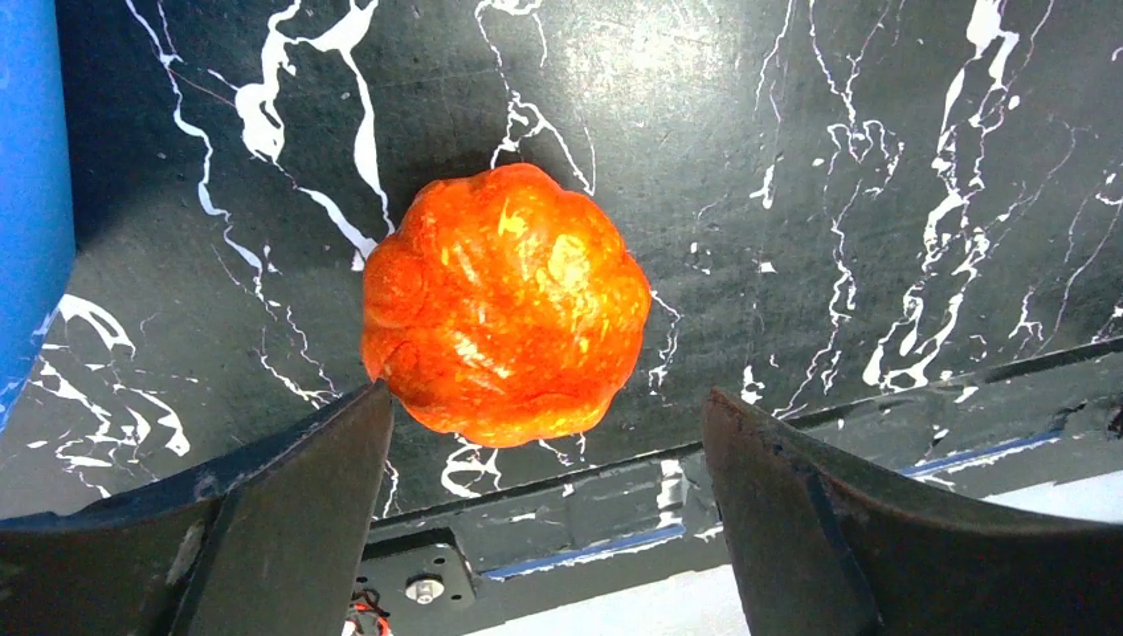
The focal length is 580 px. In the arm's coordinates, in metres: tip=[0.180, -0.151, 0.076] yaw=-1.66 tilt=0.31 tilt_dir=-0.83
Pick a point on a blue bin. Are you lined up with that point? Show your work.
Blue bin: pixel (29, 62)
Going straight down, the gripper lands at: (543, 395)
Gap right in the image ≈ -0.097 m
Gap up in the image ≈ 0.079 m
Image right, in the arm's axes = (cos(yaw), sin(yaw)) = (cos(-1.66), sin(-1.66)) = (-0.089, -0.996)
Image up, in the arm's axes = (-sin(yaw), cos(yaw)) = (0.996, -0.089)
Move = gap right × image right + gap up × image up = -0.097 × (-0.089, -0.996) + 0.079 × (0.996, -0.089) = (0.087, 0.090) m
New position = tip + move = (0.180, -0.151) + (0.087, 0.090) = (0.267, -0.061) m
Length of the move = √(0.087² + 0.090²) = 0.125 m
Lined up (within 0.02 m)? 0.125 ≥ 0.02, so no
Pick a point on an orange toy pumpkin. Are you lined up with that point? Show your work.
Orange toy pumpkin: pixel (509, 292)
Going straight down, the gripper lands at: (543, 395)
Gap right in the image ≈ -0.006 m
Gap up in the image ≈ 0.028 m
Image right, in the arm's axes = (cos(yaw), sin(yaw)) = (cos(-1.66), sin(-1.66)) = (-0.089, -0.996)
Image up, in the arm's axes = (-sin(yaw), cos(yaw)) = (0.996, -0.089)
Move = gap right × image right + gap up × image up = -0.006 × (-0.089, -0.996) + 0.028 × (0.996, -0.089) = (0.028, 0.003) m
New position = tip + move = (0.180, -0.151) + (0.028, 0.003) = (0.208, -0.148) m
Length of the move = √(0.028² + 0.003²) = 0.028 m
Lined up (within 0.02 m)? 0.028 ≥ 0.02, so no
